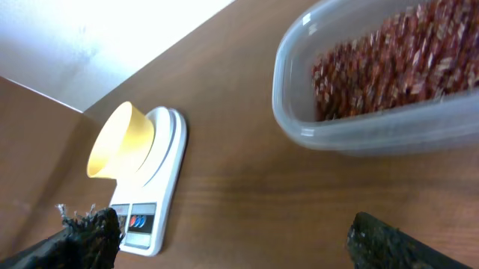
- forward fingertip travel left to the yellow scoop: 21 centimeters
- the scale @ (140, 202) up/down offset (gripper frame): down 16 centimeters
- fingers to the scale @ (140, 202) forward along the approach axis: 20 centimeters
